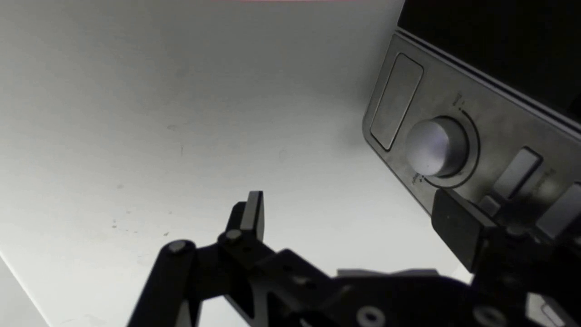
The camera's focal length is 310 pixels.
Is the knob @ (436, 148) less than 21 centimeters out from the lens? Yep
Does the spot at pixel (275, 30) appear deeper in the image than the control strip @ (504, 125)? Yep
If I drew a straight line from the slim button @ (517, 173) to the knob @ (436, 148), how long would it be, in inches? 1.4 inches
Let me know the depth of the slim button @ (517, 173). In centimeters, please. 13.1 centimeters
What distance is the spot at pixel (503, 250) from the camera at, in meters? 0.103 meters
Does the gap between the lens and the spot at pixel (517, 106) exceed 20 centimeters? Nope
